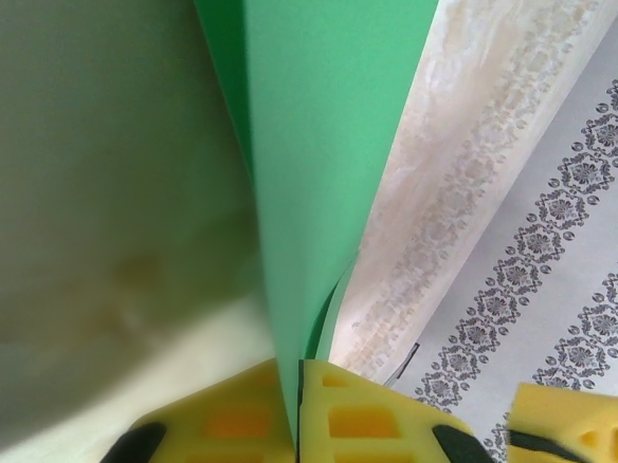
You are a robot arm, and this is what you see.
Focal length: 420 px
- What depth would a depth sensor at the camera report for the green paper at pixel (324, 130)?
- ~3.3 inches
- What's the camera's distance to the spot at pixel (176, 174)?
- ~2.6 inches
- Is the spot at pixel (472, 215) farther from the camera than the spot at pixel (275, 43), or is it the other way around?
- the spot at pixel (472, 215)
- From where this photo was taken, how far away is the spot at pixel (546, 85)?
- ~13.5 inches
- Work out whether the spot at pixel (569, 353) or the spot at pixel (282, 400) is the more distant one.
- the spot at pixel (569, 353)
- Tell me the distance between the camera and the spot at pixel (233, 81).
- ~2.4 inches
